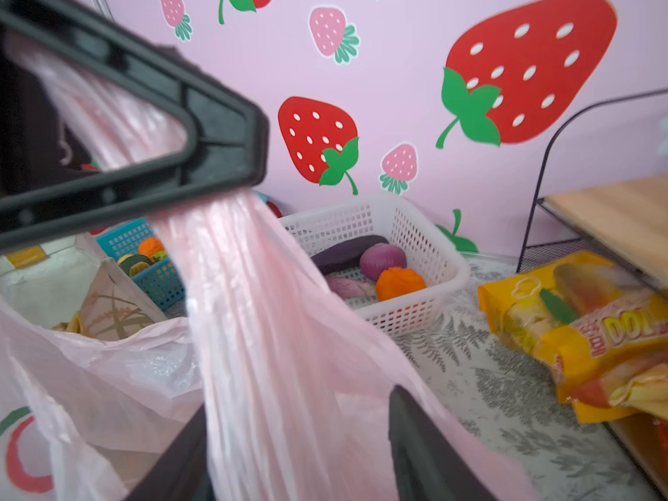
The correct sideways move for the gripper to line up with the dark purple vegetable at (348, 253) is to the right.
Comparing the orange vegetable at (400, 283) and the white basket at (417, 235), the object at the smaller distance from the gripper's fingertips is the orange vegetable.
In image coordinates, the gripper lies on the following side of the purple onion at (382, 260): left.
